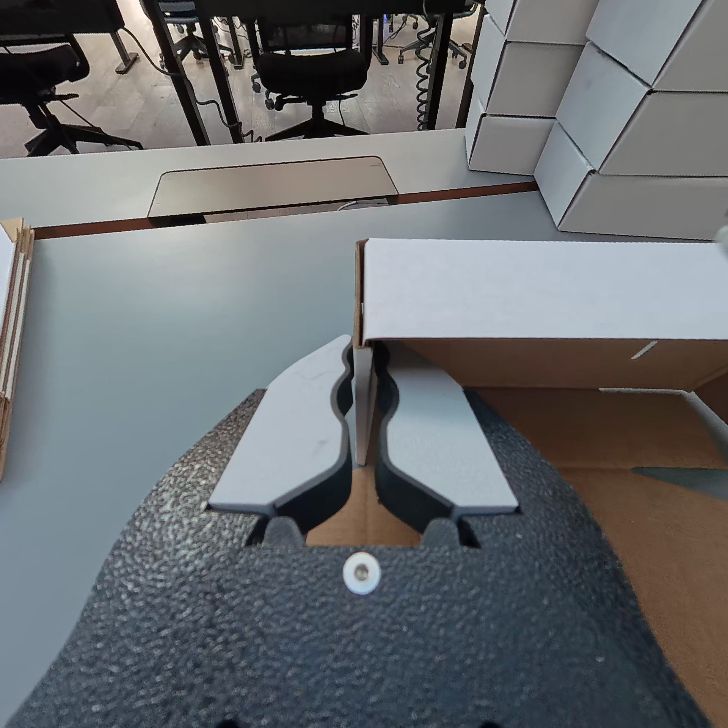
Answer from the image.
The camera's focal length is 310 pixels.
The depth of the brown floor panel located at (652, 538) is 149 mm.
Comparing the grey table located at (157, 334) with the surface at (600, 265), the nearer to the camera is the surface at (600, 265).
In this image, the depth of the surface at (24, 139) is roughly 1983 mm.
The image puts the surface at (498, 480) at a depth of 68 mm.
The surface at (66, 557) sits 143 mm from the camera.
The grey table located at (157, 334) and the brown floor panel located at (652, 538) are 315 mm apart.
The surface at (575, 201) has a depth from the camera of 271 mm.
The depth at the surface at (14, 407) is 185 mm.
